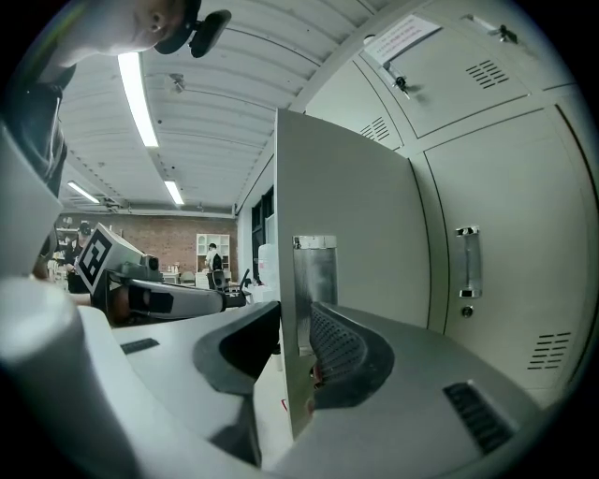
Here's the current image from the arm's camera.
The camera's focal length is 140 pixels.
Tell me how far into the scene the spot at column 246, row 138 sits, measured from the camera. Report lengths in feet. 6.0 feet
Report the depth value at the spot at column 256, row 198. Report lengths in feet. 11.4 feet
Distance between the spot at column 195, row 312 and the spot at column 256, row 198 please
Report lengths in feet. 11.9 feet
